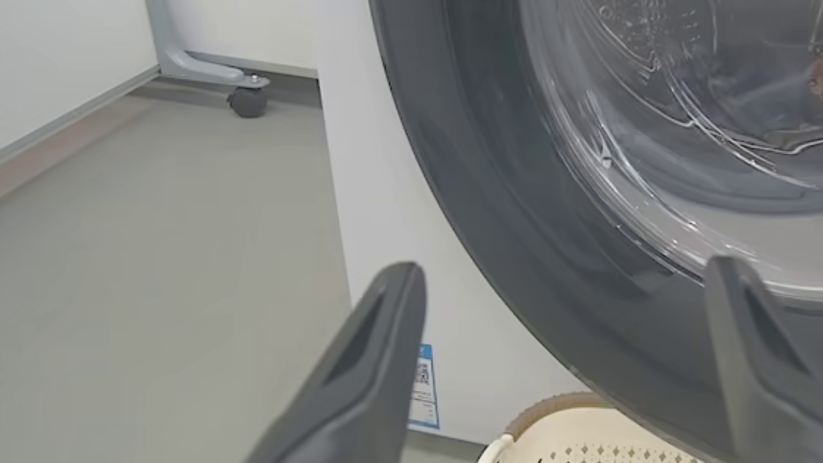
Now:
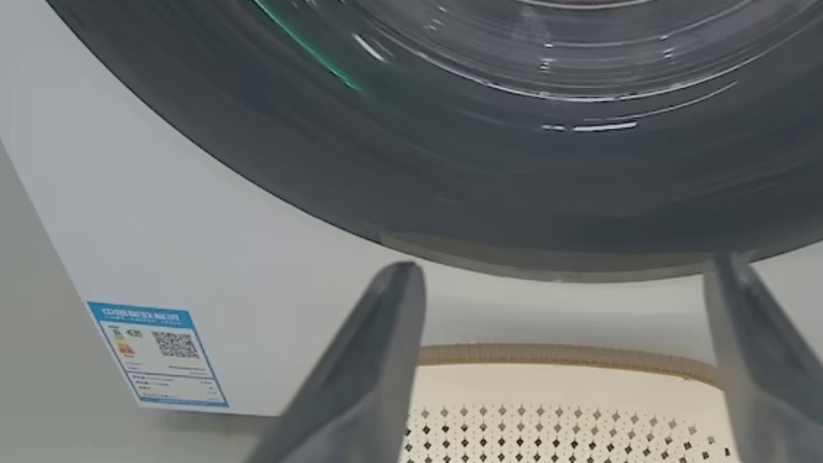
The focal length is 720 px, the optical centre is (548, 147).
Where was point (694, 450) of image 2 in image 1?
out of view
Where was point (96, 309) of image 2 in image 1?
hidden
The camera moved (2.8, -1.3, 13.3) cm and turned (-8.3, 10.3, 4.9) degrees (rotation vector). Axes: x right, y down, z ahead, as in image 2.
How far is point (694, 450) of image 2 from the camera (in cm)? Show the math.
Match in image 1: out of view, so can't triangulate
Depth by eye ≈ 43.4 cm
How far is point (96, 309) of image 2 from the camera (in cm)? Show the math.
Match in image 1: hidden, so can't triangulate
Depth by eye ≈ 41.6 cm
